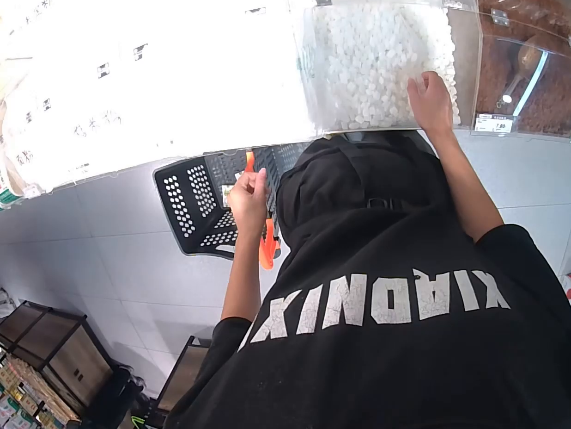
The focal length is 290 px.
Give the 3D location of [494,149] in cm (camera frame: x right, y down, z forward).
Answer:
(118.4, -38.3, 126.1)

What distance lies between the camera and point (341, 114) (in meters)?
0.540

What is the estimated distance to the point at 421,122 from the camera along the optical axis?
18.44 inches

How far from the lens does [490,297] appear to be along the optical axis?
0.674 feet

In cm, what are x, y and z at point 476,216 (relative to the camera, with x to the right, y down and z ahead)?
(29.7, -0.1, 37.1)

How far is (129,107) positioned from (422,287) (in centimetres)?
59.9

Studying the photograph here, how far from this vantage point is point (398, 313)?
0.720 ft

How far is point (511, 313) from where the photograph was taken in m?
0.188

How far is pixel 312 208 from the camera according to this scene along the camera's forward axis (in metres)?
0.426

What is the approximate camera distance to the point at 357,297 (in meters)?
0.233

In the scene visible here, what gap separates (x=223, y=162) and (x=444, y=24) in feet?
3.958

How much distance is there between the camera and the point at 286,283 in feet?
0.958

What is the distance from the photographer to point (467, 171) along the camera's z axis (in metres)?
0.407

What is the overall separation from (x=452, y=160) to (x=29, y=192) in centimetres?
122.7

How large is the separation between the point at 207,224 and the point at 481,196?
113.2 cm

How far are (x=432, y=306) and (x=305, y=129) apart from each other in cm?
40.3

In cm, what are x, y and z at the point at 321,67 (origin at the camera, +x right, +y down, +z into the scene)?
(6.9, -28.5, 49.9)

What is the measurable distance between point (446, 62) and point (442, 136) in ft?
0.678
